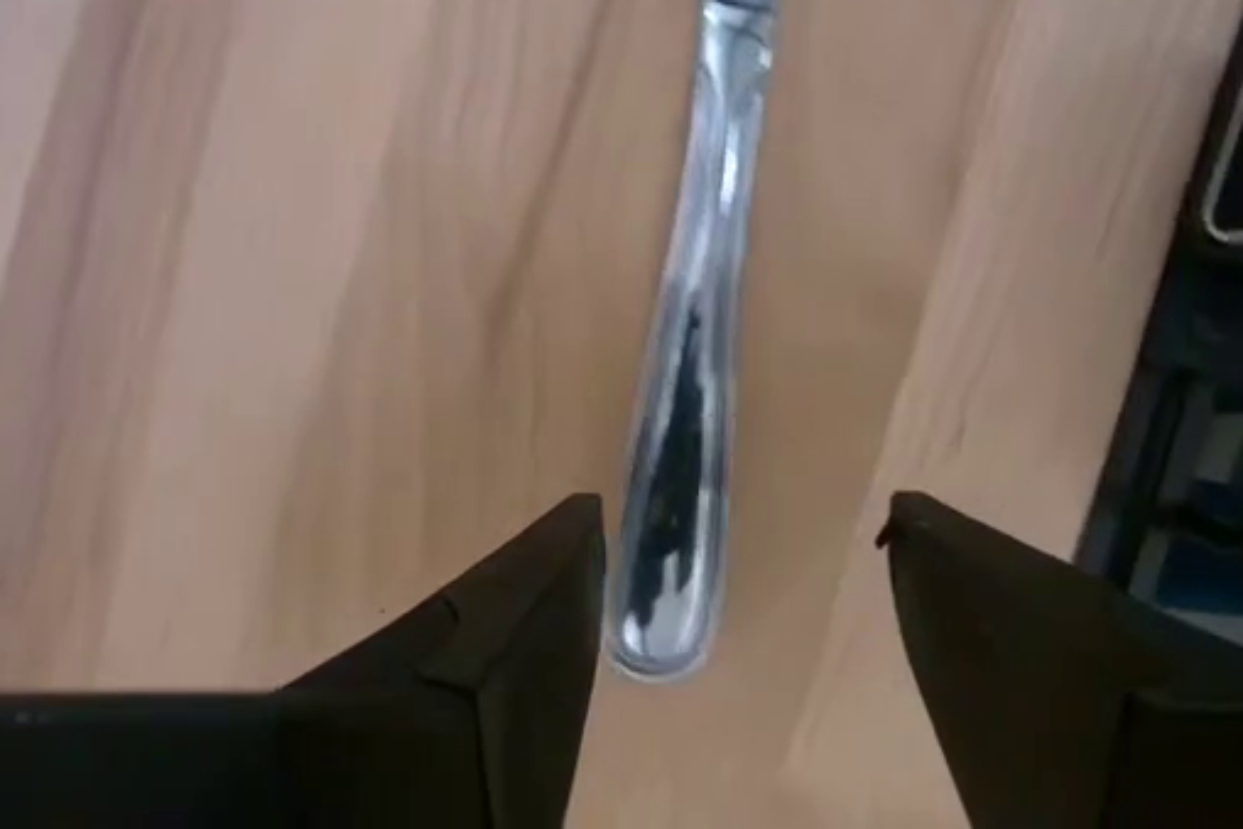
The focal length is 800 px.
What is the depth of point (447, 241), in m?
0.127
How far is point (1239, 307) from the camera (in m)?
0.138
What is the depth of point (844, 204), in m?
0.138
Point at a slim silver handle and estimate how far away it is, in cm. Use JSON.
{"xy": [668, 584], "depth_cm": 13.4}
